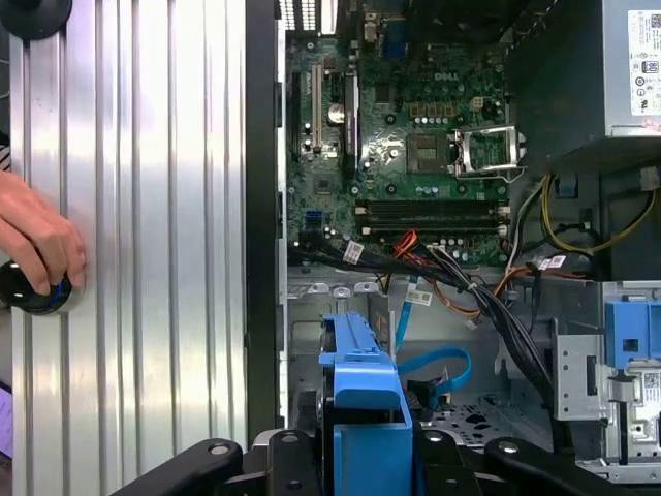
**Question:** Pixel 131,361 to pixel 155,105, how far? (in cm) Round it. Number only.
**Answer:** 28

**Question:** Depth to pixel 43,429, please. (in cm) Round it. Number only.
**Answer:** 44

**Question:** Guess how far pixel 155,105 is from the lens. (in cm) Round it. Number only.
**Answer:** 45

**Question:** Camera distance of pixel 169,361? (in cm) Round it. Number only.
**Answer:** 45

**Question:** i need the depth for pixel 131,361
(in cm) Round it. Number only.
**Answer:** 45

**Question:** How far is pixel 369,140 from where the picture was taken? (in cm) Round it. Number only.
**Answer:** 44

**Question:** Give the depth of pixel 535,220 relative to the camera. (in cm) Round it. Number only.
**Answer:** 45

